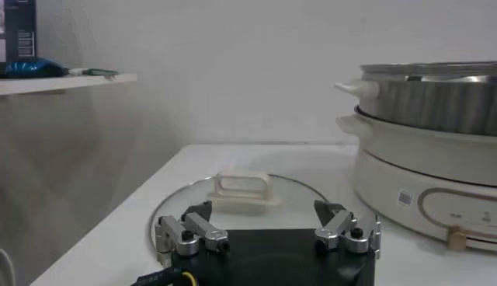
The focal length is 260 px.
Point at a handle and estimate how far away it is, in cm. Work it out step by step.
Location: (365, 89)
Opposite edges: (338, 88), (379, 88)
Size in pixels = 379 - 338 = 41 px
True size ≈ 5.5 cm
Depth = focal length × true size / size in pixels = 260 × 5.5 / 41 = 34.9 cm
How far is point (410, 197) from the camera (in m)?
0.321
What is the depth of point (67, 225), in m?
0.946
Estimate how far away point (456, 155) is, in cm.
27.9
